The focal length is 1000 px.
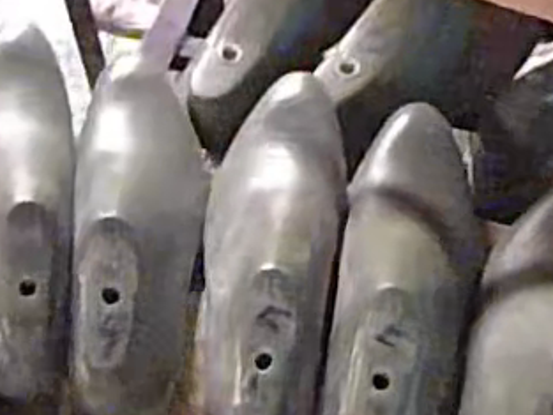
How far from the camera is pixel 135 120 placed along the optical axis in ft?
2.050

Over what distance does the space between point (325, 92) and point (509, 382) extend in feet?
0.698

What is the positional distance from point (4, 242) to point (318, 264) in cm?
16.3

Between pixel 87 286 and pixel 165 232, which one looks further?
pixel 165 232

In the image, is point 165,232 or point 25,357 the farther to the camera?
point 165,232

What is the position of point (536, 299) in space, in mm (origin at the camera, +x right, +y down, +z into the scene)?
(136, 48, 525)

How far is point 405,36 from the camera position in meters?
0.652

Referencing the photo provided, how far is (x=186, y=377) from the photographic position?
0.555m

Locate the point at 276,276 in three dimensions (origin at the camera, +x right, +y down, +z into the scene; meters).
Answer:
(0.000, 0.035, 0.496)

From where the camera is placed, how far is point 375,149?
0.608 metres

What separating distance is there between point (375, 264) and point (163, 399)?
14.2cm

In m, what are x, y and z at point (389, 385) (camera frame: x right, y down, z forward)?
(0.054, 0.085, 0.470)

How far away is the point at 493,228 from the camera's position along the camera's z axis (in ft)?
1.989

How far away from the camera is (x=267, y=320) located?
18.98 inches

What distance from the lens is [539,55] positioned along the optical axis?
0.665m

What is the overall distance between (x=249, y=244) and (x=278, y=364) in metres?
0.070

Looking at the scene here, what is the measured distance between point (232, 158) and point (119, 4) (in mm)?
445

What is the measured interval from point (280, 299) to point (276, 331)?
0.052 ft

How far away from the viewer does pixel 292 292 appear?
490 mm

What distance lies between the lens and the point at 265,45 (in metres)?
0.647

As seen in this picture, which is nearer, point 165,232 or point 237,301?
point 237,301
